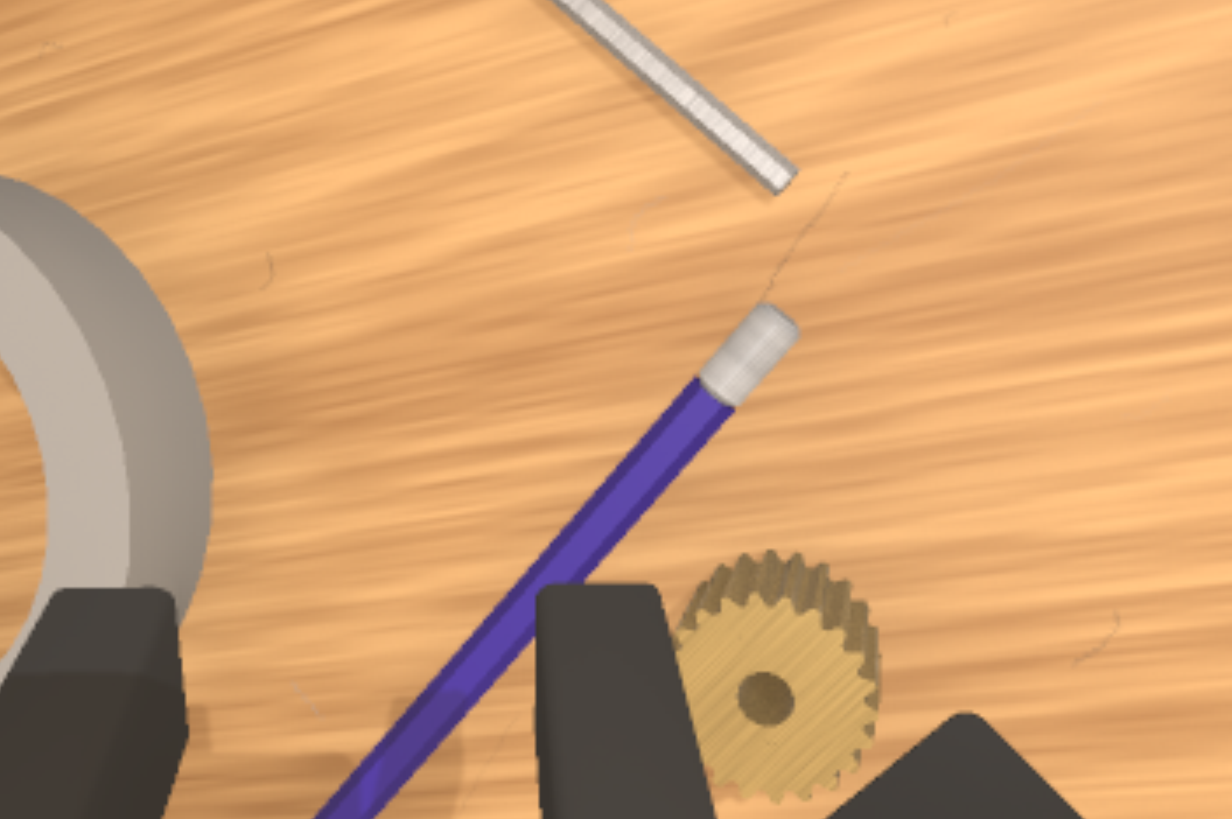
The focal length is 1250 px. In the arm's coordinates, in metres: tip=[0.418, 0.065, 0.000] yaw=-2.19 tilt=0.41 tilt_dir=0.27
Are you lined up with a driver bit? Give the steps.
Driver bit: at (596, 15)
Where the gripper would land: (609, 439)
Error right in the picture ≈ 0.000 m
Error up in the picture ≈ 0.062 m
Picture right, in the arm's axes = (cos(yaw), sin(yaw)) = (cos(-2.19), sin(-2.19)) = (-0.580, -0.814)
Picture up, in the arm's axes = (-sin(yaw), cos(yaw)) = (0.814, -0.580)
Move = error right × picture right + error up × picture up = 0.000 × (-0.580, -0.814) + 0.062 × (0.814, -0.580) = (0.050, -0.036) m
New position = tip + move = (0.418, 0.065) + (0.050, -0.036) = (0.468, 0.029) m
Distance to move = √(0.050² + (-0.036)²) = 0.062 m
Lined up (within 0.02 m)? 0.062 ≥ 0.02, so no
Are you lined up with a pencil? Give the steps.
Pencil: at (516, 617)
Where the gripper would land: (609, 439)
Error right in the picture ≈ -0.012 m
Error up in the picture ≈ -0.026 m
Picture right, in the arm's axes = (cos(yaw), sin(yaw)) = (cos(-2.19), sin(-2.19)) = (-0.580, -0.814)
Picture up, in the arm's axes = (-sin(yaw), cos(yaw)) = (0.814, -0.580)
Move = error right × picture right + error up × picture up = -0.012 × (-0.580, -0.814) + (-0.026) × (0.814, -0.580) = (-0.014, 0.025) m
New position = tip + move = (0.418, 0.065) + (-0.014, 0.025) = (0.404, 0.090) m
Distance to move = √((-0.014)² + 0.025²) = 0.029 m
Lined up (within 0.02 m)? 0.029 ≥ 0.02, so no
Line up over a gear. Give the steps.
Gear: at (792, 645)
Where the gripper would land: (609, 439)
Error right in the picture ≈ 0.029 m
Error up in the picture ≈ -0.021 m
Picture right, in the arm's axes = (cos(yaw), sin(yaw)) = (cos(-2.19), sin(-2.19)) = (-0.580, -0.814)
Picture up, in the arm's axes = (-sin(yaw), cos(yaw)) = (0.814, -0.580)
Move = error right × picture right + error up × picture up = 0.029 × (-0.580, -0.814) + (-0.021) × (0.814, -0.580) = (-0.034, -0.011) m
New position = tip + move = (0.418, 0.065) + (-0.034, -0.011) = (0.384, 0.054) m
Distance to move = √((-0.034)² + (-0.011)²) = 0.036 m
Lined up before the move (within 0.02 m)? 0.036 ≥ 0.02, so no
